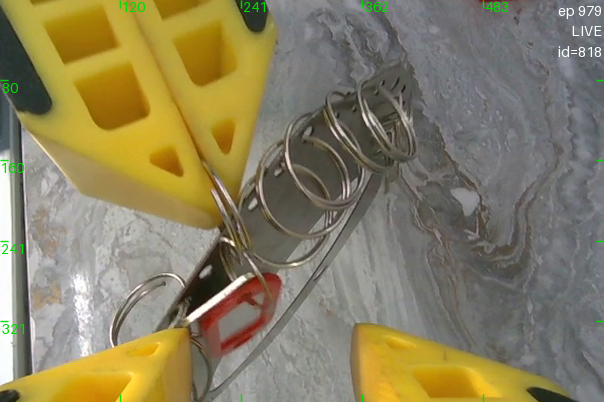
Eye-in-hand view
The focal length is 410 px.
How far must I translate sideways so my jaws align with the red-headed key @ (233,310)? 0.9 centimeters left
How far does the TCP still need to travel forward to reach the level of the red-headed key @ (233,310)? around 0.9 centimeters
